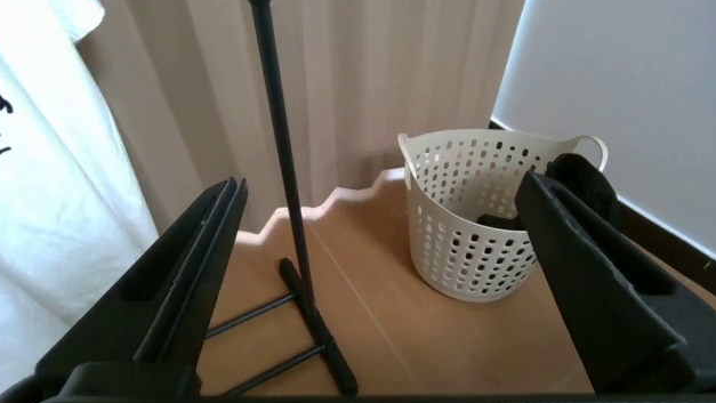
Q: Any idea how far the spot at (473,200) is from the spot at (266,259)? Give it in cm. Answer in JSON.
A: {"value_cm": 66.9}
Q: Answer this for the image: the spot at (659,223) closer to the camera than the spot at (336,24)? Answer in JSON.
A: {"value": false}
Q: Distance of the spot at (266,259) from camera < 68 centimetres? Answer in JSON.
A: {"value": false}
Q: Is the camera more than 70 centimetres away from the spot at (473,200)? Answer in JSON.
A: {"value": true}
